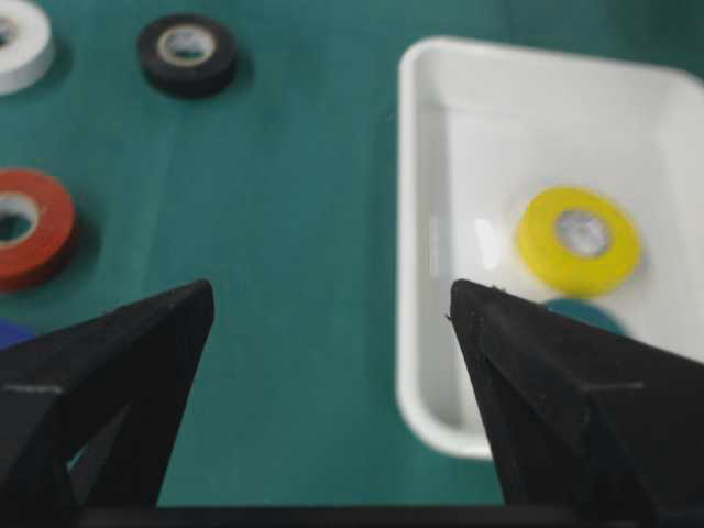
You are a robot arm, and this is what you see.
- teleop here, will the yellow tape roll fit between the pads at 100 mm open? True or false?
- True
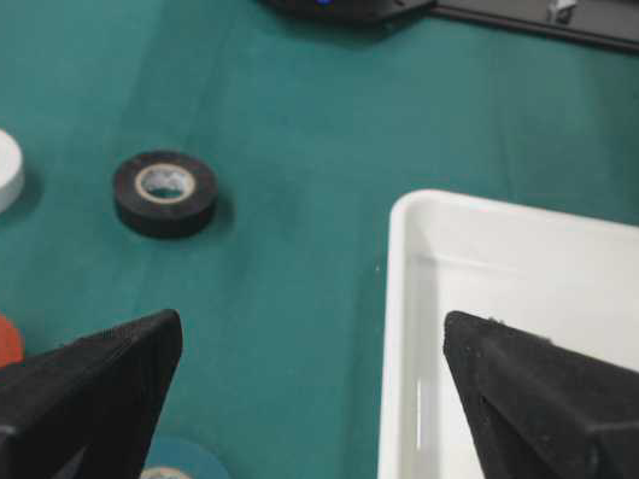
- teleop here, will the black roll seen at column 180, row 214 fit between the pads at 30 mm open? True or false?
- False
